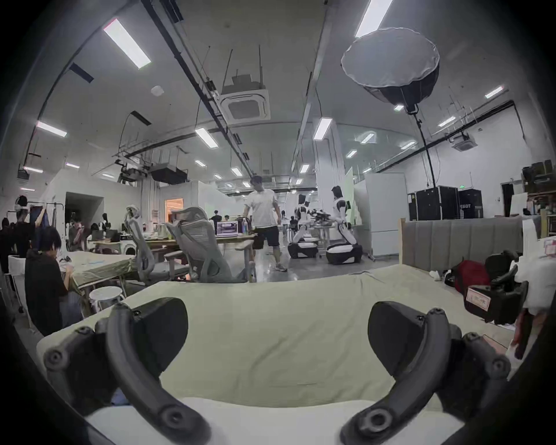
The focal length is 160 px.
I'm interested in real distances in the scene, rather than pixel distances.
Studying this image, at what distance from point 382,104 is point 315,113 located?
2.655m

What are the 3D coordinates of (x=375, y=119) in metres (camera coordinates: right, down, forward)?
(4.086, -4.352, 5.276)

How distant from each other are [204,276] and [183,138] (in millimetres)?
4756

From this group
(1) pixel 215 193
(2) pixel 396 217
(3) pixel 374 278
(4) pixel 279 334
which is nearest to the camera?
(4) pixel 279 334

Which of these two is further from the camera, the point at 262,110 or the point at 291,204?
the point at 291,204

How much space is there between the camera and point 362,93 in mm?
3887

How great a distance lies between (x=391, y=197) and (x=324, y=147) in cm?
400.6

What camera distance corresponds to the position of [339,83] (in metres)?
3.668

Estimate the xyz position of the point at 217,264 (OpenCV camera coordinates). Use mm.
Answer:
(-473, 324, 1206)

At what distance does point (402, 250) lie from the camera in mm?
1097

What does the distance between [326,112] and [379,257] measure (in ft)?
17.985

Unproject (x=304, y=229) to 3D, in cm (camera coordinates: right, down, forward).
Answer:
(63.4, 15.9, 401.1)

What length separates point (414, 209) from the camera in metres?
3.624

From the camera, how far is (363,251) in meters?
3.449

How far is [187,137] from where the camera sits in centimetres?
411.4

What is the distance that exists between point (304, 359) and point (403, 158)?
360.28 inches

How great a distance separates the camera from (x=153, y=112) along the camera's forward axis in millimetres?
3854

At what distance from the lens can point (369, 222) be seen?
3.069m

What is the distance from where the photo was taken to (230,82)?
3660mm

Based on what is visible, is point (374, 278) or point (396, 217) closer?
point (374, 278)

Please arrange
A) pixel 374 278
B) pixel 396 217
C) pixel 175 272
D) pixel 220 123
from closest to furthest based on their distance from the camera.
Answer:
pixel 374 278 → pixel 175 272 → pixel 396 217 → pixel 220 123

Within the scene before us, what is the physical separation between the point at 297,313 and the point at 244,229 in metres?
1.550

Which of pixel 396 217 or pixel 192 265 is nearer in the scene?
pixel 192 265
